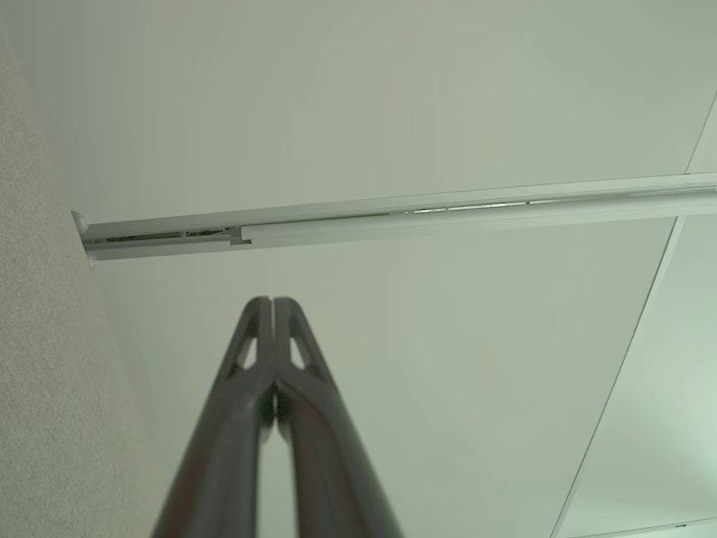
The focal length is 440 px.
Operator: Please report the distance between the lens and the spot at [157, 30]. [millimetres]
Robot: 550 mm
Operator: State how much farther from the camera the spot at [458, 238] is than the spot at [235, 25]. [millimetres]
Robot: 241 mm
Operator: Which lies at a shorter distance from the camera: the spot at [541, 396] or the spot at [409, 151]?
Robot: the spot at [409, 151]
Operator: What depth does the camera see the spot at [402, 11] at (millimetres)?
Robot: 612 mm
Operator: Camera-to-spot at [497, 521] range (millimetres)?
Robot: 1339 mm
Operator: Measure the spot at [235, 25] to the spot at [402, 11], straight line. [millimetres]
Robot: 226 mm
